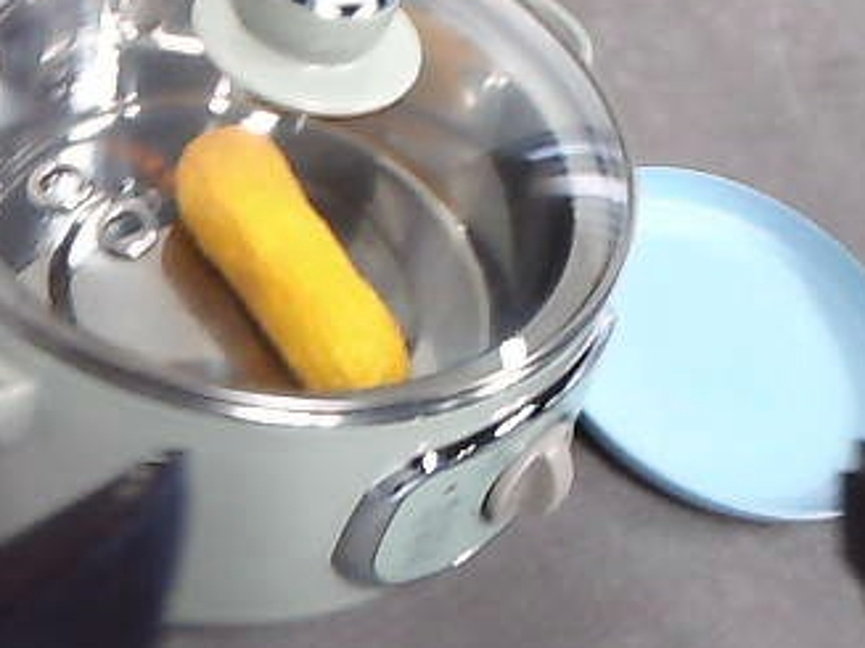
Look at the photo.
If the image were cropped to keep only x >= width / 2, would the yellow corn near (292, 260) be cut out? Yes.
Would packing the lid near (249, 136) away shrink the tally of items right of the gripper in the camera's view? No.
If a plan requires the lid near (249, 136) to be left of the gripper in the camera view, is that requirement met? Yes.
